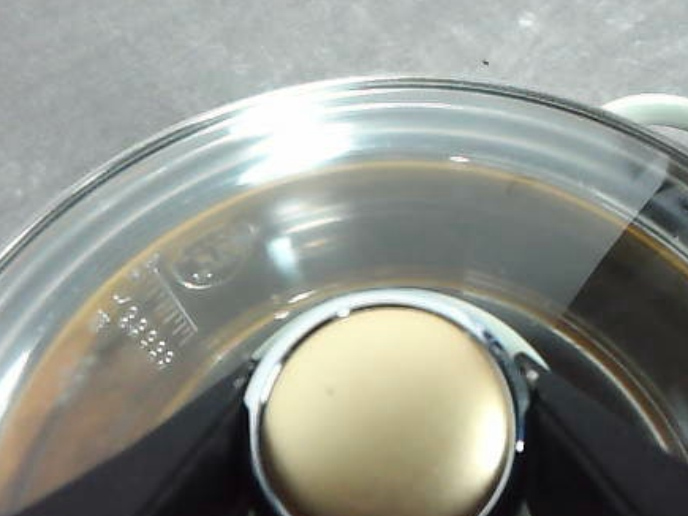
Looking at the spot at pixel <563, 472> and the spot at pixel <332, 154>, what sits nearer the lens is the spot at pixel <563, 472>.
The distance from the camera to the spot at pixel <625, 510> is 85 mm.
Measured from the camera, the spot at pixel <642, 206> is 196 mm away.
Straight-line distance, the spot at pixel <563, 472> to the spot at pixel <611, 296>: 109 mm.
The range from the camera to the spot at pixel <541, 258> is 206 mm.
